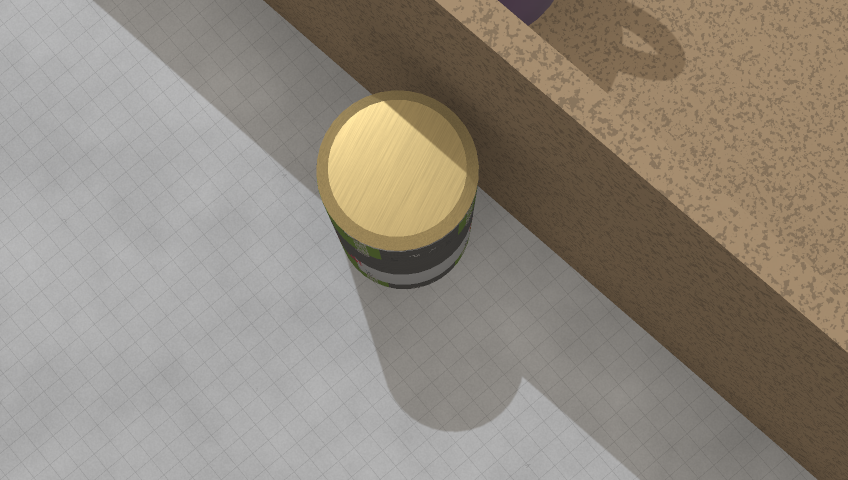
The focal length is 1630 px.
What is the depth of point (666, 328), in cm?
61.2
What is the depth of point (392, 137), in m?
0.528
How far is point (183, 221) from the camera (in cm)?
66.0
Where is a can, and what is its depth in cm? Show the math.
Pixel: (399, 187)
Edge pixels: (328, 213), (478, 163)
Size in the image = sqrt((478 - 328)**2 + (213 - 163)**2) = 158 px
Physical size ~ 5.1 cm
Distance = focal length * physical size / size in the image = 1630 * 5.1 / 158 = 52.6 cm
